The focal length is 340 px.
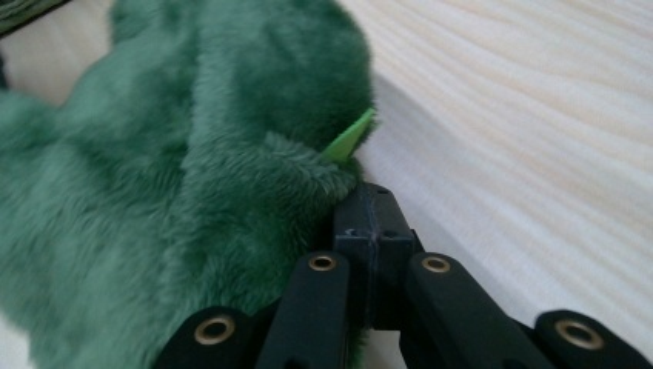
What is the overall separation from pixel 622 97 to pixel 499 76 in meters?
0.047

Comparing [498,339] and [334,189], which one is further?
[334,189]

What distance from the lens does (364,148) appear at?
0.148m

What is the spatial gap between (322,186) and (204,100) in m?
0.040

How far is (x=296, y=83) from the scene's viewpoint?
9.2 centimetres

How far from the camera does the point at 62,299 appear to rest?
0.295 feet

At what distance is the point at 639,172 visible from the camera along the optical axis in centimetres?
12.2

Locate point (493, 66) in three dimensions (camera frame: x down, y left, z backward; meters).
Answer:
(-0.055, -0.078, -0.155)

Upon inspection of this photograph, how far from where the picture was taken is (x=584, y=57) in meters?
0.148

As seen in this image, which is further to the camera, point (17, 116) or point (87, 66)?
point (87, 66)

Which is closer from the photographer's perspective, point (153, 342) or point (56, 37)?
point (153, 342)

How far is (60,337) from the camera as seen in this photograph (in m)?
0.089

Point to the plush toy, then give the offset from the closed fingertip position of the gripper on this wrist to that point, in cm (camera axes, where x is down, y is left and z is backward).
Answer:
[154, 191], offset (-0.5, 5.6, 2.1)

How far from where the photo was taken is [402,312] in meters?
0.075

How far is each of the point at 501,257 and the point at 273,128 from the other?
91 mm

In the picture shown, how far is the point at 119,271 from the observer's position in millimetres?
85

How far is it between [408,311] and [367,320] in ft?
0.042

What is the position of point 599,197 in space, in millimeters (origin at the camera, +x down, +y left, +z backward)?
(5, -100, -121)
